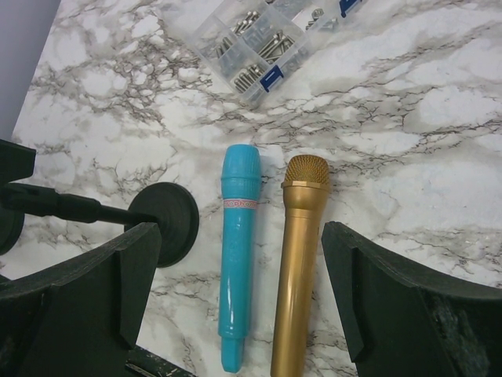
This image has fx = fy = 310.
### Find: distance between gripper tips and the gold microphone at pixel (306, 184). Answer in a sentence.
From the fingertips, the distance to the gold microphone at pixel (306, 184) comes to 15.2 cm.

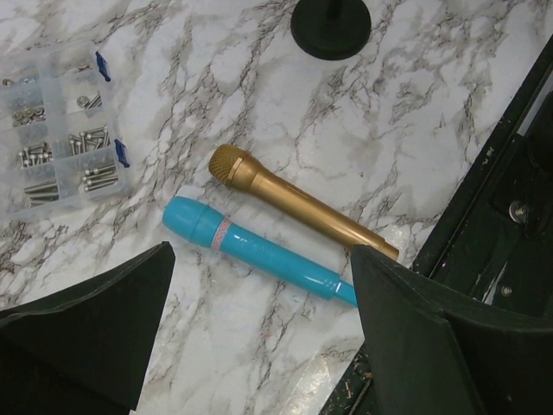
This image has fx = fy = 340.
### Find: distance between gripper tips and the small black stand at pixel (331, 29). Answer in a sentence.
From the fingertips, the distance to the small black stand at pixel (331, 29) comes to 41.0 cm.

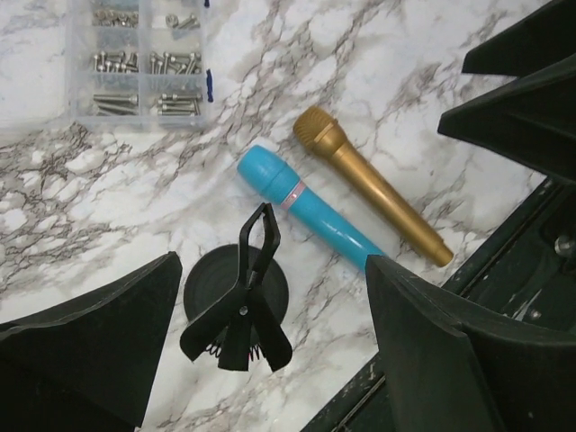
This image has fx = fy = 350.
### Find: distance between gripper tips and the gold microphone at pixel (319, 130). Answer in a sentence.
From the fingertips, the distance to the gold microphone at pixel (319, 130) comes to 25.4 cm.

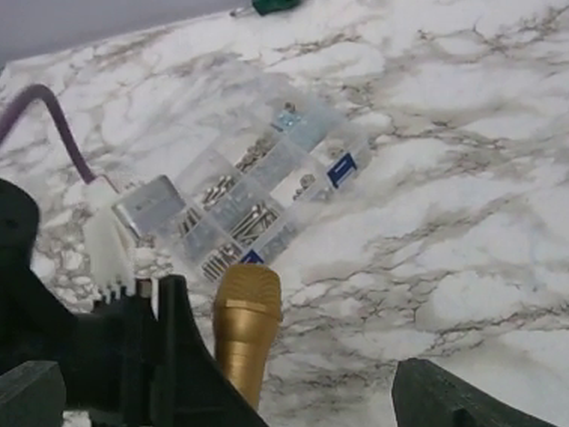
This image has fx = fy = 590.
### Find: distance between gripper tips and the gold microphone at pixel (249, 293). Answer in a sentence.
From the fingertips, the distance to the gold microphone at pixel (249, 293) comes to 23.6 cm.

